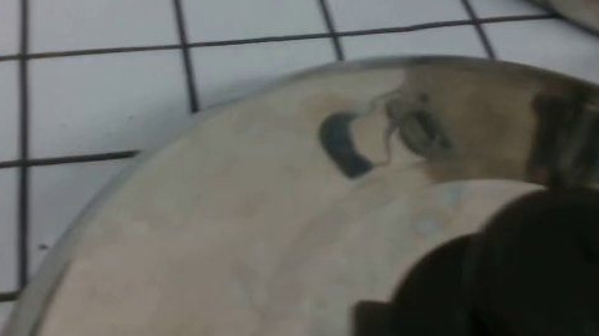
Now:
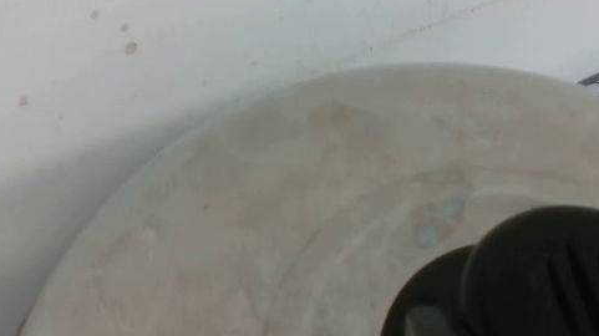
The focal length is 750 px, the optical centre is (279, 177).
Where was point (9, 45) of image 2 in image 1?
out of view
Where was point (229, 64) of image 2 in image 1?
out of view
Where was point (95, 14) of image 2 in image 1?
out of view
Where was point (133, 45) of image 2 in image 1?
out of view
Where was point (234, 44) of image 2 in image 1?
out of view
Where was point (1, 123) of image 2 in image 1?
out of view
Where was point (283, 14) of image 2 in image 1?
out of view
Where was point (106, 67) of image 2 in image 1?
out of view
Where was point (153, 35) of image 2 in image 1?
out of view
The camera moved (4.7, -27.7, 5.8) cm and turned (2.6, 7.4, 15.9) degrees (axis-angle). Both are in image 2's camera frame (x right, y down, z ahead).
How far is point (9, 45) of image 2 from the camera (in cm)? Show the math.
In image 1: out of view, so can't triangulate
Estimated depth ≈ 26.1 cm
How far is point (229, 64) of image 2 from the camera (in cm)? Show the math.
In image 1: out of view, so can't triangulate
Estimated depth ≈ 31.8 cm
